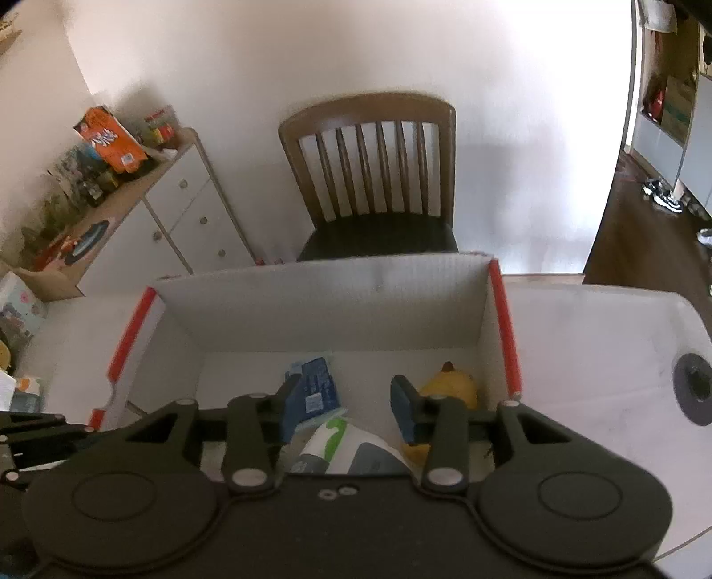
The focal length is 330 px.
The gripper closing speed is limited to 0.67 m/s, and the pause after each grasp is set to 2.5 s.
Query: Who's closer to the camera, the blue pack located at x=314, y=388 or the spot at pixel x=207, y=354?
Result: Between the blue pack located at x=314, y=388 and the spot at pixel x=207, y=354, the one closer to the camera is the blue pack located at x=314, y=388.
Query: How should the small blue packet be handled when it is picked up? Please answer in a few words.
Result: Grip it gently by its edges.
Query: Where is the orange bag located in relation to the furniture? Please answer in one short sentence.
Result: The orange bag is on top of the white cabinet with drawers.
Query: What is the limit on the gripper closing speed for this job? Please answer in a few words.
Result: 0.67 m/s
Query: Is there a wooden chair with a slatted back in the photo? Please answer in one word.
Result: Yes
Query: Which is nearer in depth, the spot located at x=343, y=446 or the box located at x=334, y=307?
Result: Comparing the spot located at x=343, y=446 and the box located at x=334, y=307, the smaller distance from the camera belongs to the spot located at x=343, y=446.
